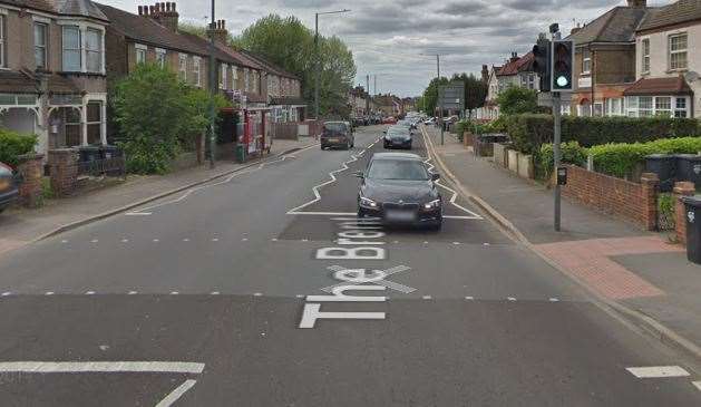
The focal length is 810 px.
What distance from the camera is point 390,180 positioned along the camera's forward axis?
56.3 feet

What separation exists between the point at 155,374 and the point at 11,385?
113cm

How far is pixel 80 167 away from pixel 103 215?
618cm

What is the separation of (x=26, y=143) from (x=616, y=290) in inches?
563

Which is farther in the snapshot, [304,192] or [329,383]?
[304,192]

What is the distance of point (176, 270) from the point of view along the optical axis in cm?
1181

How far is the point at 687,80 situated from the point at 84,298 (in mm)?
31419

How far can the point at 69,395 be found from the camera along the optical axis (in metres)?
6.32

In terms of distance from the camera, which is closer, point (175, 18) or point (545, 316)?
point (545, 316)

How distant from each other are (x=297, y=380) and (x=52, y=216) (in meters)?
12.5

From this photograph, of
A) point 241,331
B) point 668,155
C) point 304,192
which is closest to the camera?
point 241,331

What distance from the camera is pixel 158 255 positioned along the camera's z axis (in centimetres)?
1309

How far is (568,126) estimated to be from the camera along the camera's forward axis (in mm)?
27516

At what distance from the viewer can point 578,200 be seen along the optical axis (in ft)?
64.8

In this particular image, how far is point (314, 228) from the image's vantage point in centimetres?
1634

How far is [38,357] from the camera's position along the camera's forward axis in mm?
7375

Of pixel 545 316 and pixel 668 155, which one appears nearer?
pixel 545 316

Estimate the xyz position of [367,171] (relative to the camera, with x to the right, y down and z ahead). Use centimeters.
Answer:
(37, -71, 1802)

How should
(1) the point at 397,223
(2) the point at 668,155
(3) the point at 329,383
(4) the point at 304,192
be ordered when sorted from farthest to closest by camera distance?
(4) the point at 304,192 → (2) the point at 668,155 → (1) the point at 397,223 → (3) the point at 329,383

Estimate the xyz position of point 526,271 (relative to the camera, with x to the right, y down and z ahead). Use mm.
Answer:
(2625, 1014, 12141)

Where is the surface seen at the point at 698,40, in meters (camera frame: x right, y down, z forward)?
(14.58, -6.82, 34.16)

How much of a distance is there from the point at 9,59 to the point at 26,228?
42.6 feet

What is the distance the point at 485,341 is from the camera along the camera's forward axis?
8.04 meters
